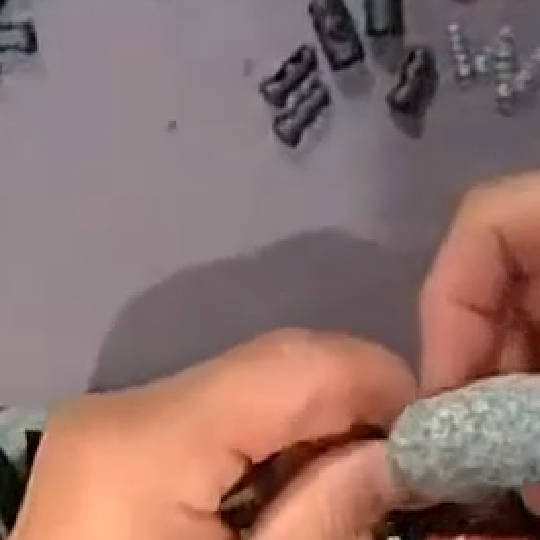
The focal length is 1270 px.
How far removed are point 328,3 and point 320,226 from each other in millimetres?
58

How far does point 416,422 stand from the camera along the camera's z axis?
265 mm

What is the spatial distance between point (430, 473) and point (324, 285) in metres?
0.084

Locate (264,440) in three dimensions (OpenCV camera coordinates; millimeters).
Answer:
(-1, 35, 259)

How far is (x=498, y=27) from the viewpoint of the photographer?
33.6 centimetres

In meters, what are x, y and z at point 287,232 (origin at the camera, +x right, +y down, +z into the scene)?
(0.005, -0.010, 0.334)

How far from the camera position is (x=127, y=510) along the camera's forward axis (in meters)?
0.246

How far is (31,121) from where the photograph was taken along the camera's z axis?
601 mm

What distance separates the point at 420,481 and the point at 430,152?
0.105 m

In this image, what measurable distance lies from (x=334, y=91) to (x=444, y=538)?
135 millimetres

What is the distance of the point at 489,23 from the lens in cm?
33.6

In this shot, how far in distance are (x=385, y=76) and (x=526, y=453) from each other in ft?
0.389

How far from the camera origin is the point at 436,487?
0.264 metres

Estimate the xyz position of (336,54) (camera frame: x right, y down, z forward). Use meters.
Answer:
(0.017, -0.056, 0.334)

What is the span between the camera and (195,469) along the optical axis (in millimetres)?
250

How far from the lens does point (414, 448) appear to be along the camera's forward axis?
10.36 inches

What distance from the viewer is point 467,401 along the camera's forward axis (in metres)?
0.265
